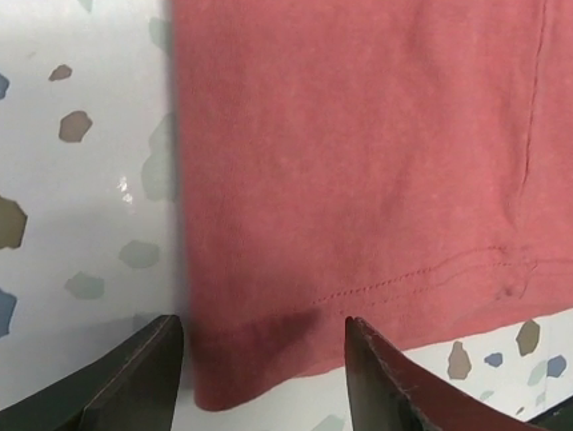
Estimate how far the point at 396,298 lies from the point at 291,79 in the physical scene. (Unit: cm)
8 cm
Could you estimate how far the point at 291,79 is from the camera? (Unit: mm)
147 mm
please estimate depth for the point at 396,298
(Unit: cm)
18 cm
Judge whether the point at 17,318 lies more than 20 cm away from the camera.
No
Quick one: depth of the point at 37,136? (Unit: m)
0.12 m
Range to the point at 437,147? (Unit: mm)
176 mm
